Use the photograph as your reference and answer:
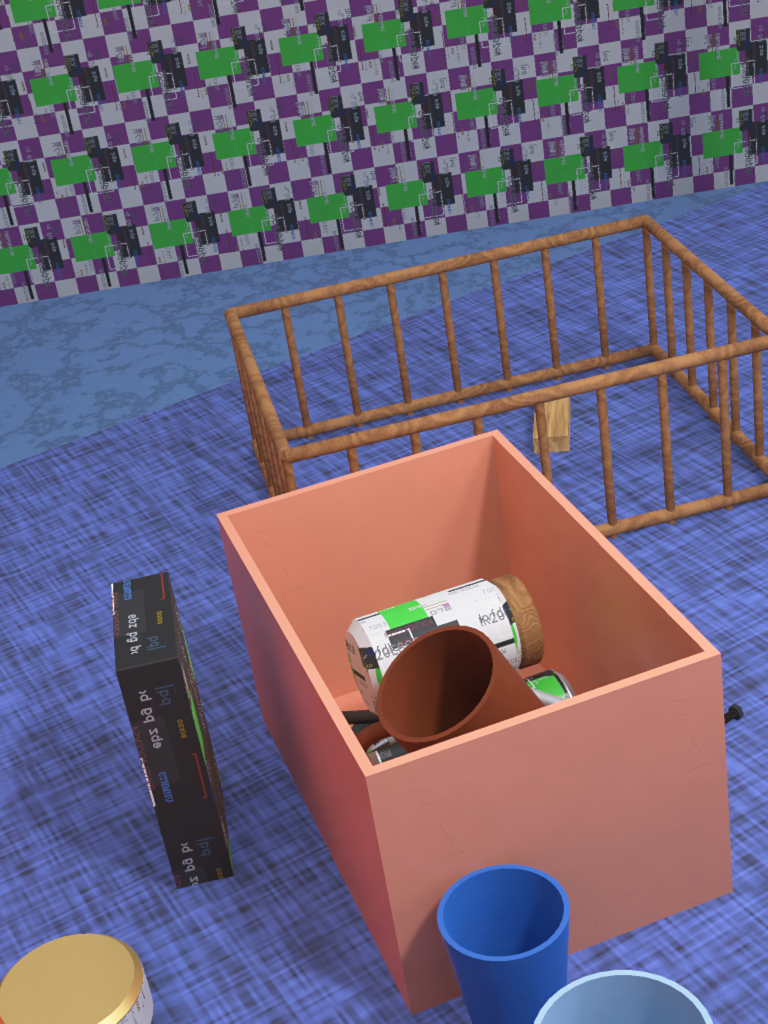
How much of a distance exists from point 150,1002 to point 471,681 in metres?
0.257

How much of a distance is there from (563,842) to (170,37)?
10.397 feet

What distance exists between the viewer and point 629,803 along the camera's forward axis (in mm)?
881

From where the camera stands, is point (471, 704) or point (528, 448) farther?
point (528, 448)

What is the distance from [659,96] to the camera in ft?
12.709

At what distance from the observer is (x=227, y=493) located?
144.0cm

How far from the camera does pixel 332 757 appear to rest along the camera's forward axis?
89.5 centimetres

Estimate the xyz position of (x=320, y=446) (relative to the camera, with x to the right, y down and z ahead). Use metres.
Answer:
(-0.046, -0.048, 1.187)

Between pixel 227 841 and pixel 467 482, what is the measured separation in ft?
0.947

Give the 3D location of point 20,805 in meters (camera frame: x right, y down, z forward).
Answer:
(-0.247, 0.199, 1.104)

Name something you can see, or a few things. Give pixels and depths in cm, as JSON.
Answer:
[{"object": "block", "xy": [555, 426], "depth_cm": 142.5}, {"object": "cup", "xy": [506, 927], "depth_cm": 87.7}]

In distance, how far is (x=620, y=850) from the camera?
2.936 ft

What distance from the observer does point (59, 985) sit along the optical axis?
90.6 cm

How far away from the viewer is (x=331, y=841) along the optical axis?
0.998 meters

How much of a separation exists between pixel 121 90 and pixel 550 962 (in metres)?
3.268

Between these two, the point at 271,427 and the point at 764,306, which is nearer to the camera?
the point at 271,427

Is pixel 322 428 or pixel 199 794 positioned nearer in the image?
pixel 199 794

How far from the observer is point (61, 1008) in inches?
35.07
